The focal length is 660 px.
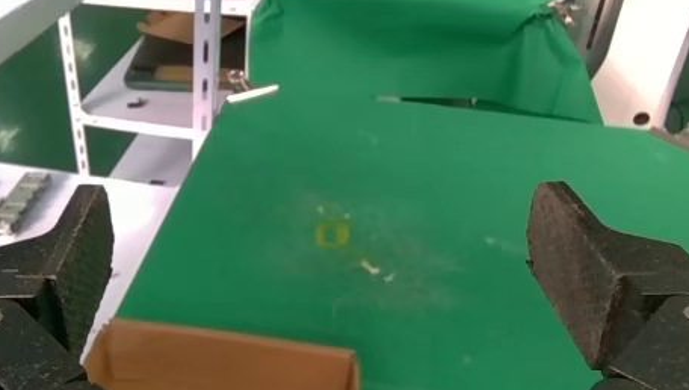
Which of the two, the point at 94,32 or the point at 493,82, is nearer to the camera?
the point at 493,82

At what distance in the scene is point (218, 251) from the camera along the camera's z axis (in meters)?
0.595

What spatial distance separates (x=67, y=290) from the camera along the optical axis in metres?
0.120

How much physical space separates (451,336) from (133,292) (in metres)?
0.264

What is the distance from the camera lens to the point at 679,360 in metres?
0.101

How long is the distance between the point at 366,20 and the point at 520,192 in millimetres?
728

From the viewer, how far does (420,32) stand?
1.360 meters

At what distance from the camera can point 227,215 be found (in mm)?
640

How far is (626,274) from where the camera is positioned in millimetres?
126

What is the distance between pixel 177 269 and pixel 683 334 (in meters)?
0.505

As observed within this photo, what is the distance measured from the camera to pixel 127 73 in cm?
186.4

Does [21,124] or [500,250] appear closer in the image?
[500,250]

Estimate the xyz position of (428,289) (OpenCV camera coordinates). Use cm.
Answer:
(7.2, 8.2, 59.5)

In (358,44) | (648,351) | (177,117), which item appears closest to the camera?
(648,351)

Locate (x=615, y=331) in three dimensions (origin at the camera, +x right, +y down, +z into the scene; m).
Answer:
(0.050, 0.025, 0.130)

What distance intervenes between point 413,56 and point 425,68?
0.120 feet

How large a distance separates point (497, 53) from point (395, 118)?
0.593 meters

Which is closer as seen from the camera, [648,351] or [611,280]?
[648,351]

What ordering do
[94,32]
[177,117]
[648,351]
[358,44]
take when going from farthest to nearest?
[94,32], [177,117], [358,44], [648,351]

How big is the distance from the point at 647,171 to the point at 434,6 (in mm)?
647

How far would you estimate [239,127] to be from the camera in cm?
78.0

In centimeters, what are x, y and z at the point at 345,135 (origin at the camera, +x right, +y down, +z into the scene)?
(-0.1, -7.3, 79.9)

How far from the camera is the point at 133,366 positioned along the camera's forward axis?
1.530ft
